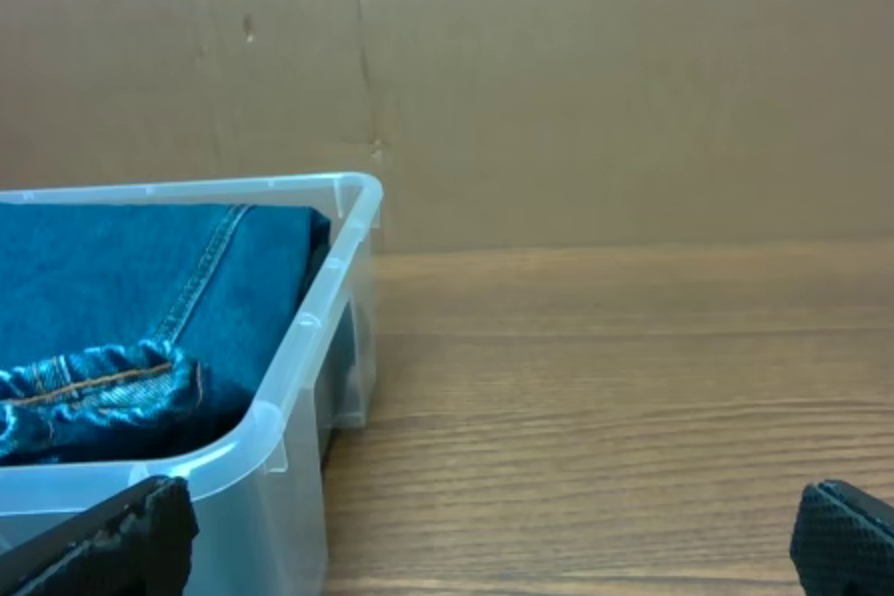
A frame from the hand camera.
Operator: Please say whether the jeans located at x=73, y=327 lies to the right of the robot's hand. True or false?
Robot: False
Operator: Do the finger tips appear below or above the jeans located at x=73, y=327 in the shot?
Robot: Below
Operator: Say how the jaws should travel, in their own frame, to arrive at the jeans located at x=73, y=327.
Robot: Left: 19.1 cm, down: 7.1 cm, forward: 18.2 cm
